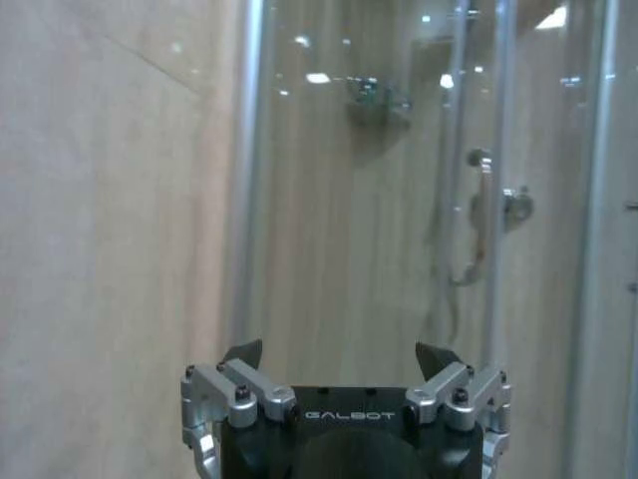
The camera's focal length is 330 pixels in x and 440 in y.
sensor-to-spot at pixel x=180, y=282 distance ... 19.6 inches.
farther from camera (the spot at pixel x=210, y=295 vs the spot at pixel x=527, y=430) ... The spot at pixel x=527, y=430.
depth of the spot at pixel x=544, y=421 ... 44.7 inches.
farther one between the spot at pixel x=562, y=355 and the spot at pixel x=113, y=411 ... The spot at pixel x=562, y=355.
